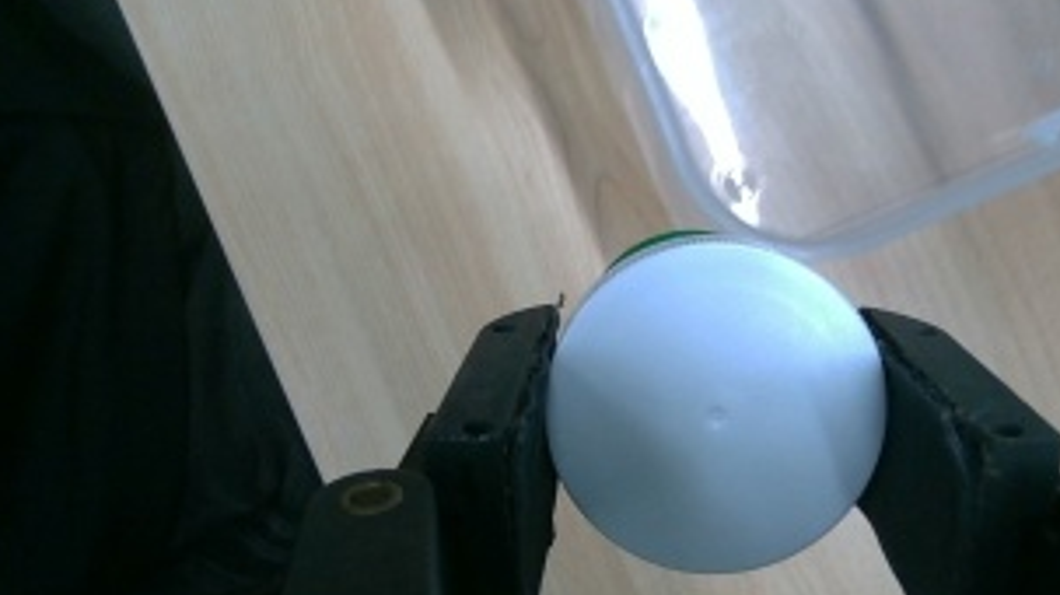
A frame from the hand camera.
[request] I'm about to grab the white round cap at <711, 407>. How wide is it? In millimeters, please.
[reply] 39
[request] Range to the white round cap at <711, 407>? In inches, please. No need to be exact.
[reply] 3
